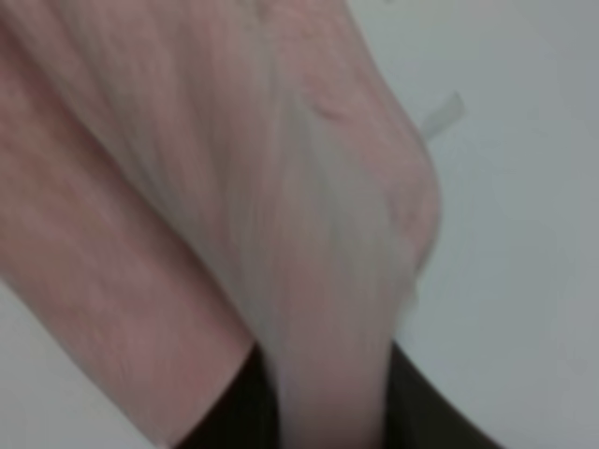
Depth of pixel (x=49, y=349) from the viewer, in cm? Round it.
18 cm
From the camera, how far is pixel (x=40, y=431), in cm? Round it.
18 cm
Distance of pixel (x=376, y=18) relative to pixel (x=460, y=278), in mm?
95 mm
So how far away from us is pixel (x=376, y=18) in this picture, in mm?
189 mm
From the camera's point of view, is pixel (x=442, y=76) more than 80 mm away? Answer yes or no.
yes
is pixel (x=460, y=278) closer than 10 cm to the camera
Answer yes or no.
no
